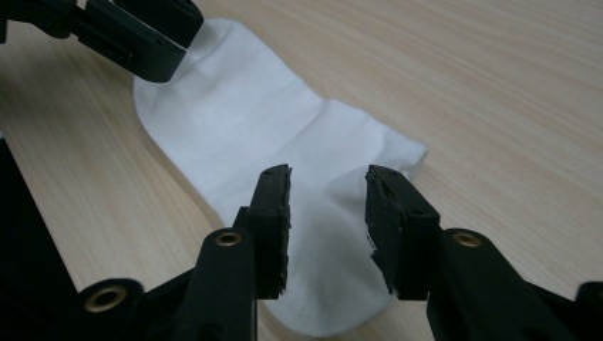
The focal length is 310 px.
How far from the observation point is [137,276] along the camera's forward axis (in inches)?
5.25

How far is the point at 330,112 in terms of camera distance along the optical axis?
15.7cm

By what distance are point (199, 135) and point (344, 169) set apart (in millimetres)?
84

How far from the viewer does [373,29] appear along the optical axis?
206mm

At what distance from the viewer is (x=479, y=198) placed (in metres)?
0.14

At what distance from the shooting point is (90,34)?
0.13 meters

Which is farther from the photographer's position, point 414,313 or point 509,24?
point 509,24

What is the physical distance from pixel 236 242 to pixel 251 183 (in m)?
0.08

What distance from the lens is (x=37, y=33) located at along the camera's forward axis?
9.22 inches

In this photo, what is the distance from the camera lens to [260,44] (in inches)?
7.47

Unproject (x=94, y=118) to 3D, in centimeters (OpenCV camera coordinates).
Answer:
(-12.4, -3.1, 18.4)

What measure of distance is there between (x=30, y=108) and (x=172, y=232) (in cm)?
13.9

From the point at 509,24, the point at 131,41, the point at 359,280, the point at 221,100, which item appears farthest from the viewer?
the point at 509,24

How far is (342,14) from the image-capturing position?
0.22 meters

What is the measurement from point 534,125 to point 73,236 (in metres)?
0.23

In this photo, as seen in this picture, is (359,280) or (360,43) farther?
(360,43)

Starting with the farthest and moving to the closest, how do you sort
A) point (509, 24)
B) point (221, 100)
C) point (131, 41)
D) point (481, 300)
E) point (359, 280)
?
point (509, 24) → point (221, 100) → point (131, 41) → point (359, 280) → point (481, 300)

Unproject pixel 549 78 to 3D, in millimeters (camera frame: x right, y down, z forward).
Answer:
(140, -52, 173)

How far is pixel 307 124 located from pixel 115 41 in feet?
0.31

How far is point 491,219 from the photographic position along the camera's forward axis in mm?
134

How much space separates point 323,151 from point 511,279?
0.319 feet

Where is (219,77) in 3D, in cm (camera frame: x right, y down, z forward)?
(-4.7, -5.4, 18.0)

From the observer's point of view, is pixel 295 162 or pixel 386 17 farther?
pixel 386 17
